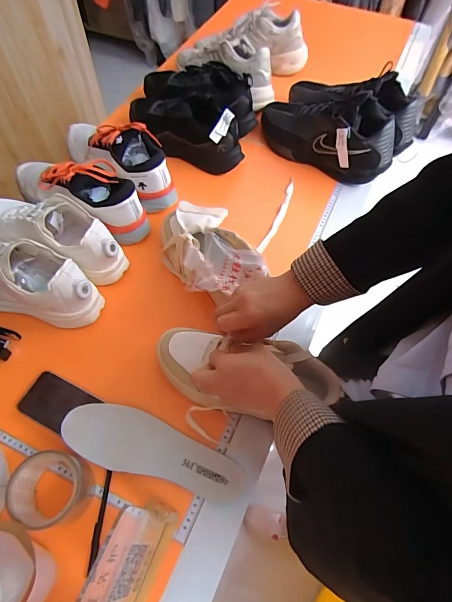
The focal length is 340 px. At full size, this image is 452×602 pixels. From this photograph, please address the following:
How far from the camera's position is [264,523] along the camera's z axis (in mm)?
1032

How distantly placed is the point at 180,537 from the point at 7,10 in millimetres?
1954

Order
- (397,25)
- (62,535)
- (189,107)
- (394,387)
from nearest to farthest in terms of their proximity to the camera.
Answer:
(394,387), (62,535), (189,107), (397,25)

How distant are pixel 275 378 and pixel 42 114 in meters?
1.873

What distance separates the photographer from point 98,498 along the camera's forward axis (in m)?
0.439

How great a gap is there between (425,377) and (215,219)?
1.387 feet

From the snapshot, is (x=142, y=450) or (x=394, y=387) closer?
(x=394, y=387)

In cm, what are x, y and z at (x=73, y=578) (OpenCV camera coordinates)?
(-19.4, 35.2, 39.5)

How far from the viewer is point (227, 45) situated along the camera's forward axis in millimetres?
822

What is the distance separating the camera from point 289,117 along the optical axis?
78.7 centimetres

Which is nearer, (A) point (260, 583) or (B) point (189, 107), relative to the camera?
(B) point (189, 107)

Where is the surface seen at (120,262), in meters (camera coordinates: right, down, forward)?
(-0.186, -0.064, 0.603)

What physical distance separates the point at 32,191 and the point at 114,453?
523mm

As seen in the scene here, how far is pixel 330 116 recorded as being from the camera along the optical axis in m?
0.727

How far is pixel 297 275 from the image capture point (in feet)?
1.406

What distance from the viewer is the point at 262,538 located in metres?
1.025

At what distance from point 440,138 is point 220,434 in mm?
2294

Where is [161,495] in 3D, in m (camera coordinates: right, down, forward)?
(-0.089, 0.269, 0.444)

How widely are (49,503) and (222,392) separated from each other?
11.19 inches

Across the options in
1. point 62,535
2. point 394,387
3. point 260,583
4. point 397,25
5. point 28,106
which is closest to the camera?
point 394,387

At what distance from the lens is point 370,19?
1.245 meters

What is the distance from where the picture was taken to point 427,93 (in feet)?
6.220
